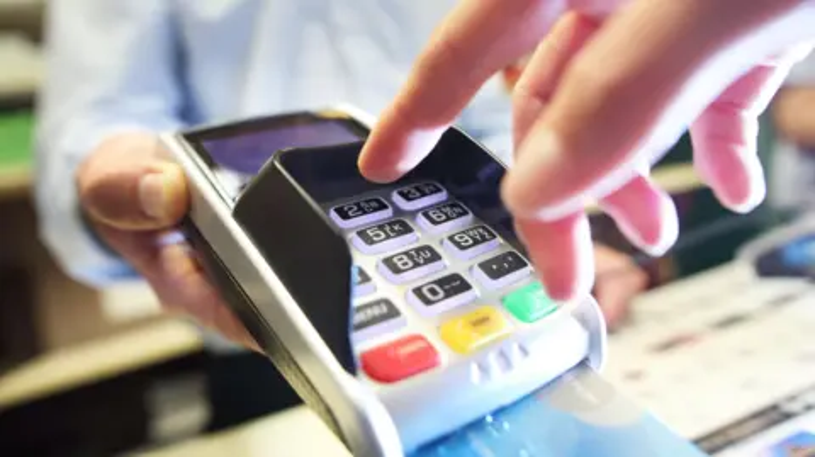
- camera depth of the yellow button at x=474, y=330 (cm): 35.9
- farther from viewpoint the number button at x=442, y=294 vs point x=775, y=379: point x=775, y=379
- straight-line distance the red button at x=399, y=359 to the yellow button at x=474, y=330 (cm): 2.7
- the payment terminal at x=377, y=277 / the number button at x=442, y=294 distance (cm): 1.8
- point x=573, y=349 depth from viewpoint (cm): 37.1
